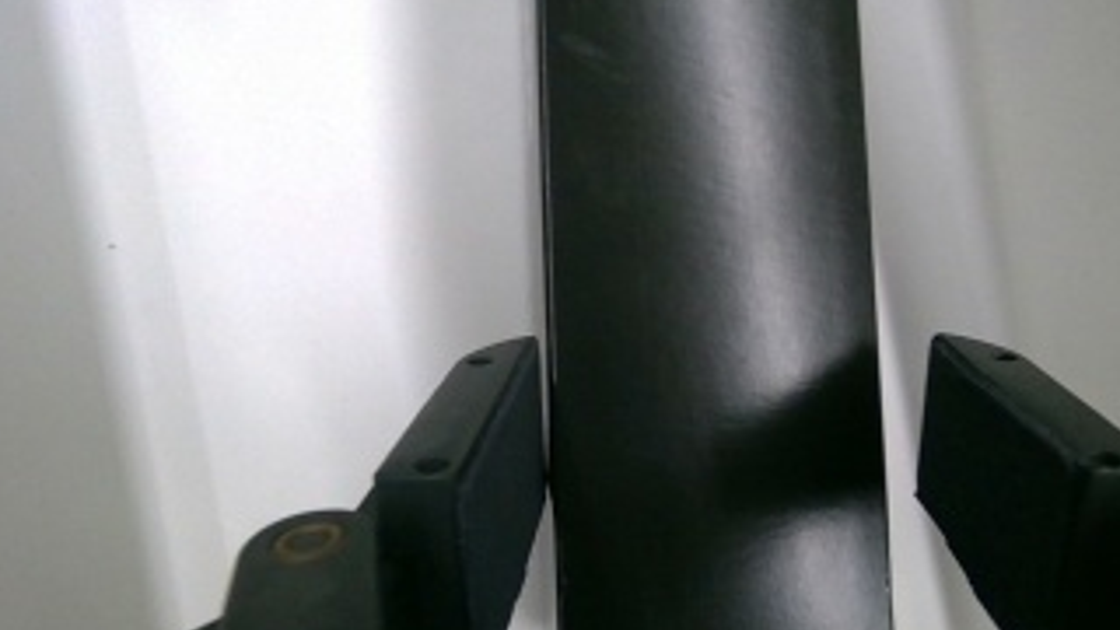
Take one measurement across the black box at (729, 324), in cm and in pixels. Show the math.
Real size ≈ 3.9 cm
Edge pixels: (547, 333), (872, 318)
Size in the image = √((872 - 547)² + (333 - 318)²) = 325 px
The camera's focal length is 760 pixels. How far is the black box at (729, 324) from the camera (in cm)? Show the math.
Distance = focal length · real size / size in the image = 760 · 3.9 / 325 = 9.1 cm
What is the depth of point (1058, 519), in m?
0.067
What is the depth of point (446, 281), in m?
0.154
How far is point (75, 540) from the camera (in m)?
0.130
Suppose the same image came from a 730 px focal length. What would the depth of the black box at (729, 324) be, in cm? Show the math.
Distance = focal length · real size / size in the image = 730 · 3.9 / 325 = 8.8 cm
